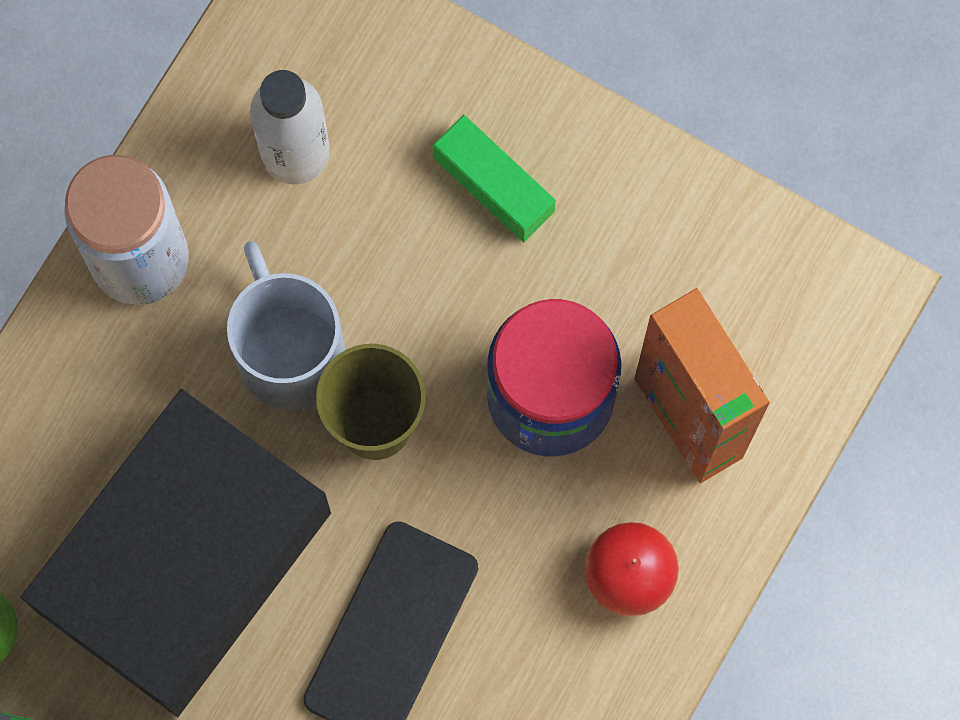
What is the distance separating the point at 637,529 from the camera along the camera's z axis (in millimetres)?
1978

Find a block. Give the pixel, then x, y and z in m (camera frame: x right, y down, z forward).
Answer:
(493, 178), at (0.009, -0.126, 2.045)

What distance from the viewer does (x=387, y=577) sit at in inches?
79.22

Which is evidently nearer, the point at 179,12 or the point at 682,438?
the point at 682,438

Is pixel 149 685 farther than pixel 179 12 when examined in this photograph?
No

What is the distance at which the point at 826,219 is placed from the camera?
6.810 feet

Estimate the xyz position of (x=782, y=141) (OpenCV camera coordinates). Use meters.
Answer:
(0.312, -0.225, 3.037)

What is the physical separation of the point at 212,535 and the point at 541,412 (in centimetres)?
23.2

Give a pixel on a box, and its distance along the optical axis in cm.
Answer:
(699,385), 185.1 cm

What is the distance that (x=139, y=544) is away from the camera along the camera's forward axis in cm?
194.0

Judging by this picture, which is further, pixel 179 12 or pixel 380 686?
pixel 179 12

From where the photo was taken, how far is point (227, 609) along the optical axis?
1931 mm

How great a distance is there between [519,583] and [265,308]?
259 mm

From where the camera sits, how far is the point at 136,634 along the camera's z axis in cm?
192.7

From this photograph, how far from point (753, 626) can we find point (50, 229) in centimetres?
82.1

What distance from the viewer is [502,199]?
2.042m

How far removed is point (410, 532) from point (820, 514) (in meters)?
1.013

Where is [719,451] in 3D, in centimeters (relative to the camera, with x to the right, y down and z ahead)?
(15.7, 6.0, 193.2)

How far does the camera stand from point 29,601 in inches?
76.05
